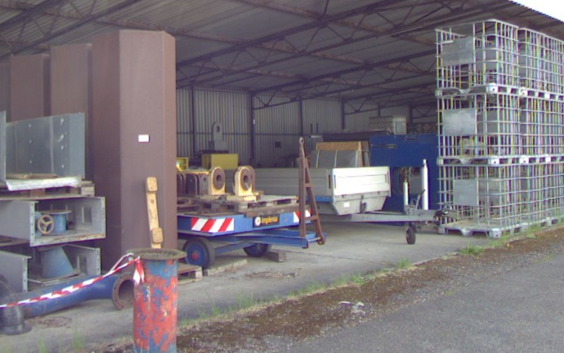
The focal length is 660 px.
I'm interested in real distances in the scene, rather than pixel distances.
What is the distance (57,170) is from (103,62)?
1.31 m

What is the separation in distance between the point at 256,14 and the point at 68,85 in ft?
35.4

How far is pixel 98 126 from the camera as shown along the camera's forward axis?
7.01 m

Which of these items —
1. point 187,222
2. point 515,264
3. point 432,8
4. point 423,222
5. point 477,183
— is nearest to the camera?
point 187,222

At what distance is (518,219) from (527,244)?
1694mm

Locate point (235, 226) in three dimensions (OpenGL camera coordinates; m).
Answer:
(-0.56, -0.56, -7.79)

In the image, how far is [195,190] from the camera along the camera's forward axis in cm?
892

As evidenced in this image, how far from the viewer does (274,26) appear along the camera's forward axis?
19375mm

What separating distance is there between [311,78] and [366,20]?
952 cm

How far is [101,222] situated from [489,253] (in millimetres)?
5551

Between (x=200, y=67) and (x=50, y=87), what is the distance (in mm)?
16272

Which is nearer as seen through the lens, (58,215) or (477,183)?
(58,215)

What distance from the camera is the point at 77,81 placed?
743 cm

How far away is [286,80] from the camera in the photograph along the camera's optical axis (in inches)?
1114

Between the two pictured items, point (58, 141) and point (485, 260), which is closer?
point (58, 141)

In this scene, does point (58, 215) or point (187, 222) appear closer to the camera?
point (58, 215)

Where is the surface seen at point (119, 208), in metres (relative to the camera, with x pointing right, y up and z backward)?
(-1.70, -0.34, -6.83)

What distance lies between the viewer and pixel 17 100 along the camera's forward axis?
806 cm

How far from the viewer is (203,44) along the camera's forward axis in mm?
20291

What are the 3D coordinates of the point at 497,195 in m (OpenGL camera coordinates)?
(3.69, -0.30, -12.89)

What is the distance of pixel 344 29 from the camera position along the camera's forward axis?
20.9 m

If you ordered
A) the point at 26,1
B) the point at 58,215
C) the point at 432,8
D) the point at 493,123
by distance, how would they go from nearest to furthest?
the point at 58,215
the point at 493,123
the point at 26,1
the point at 432,8

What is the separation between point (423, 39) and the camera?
2407cm
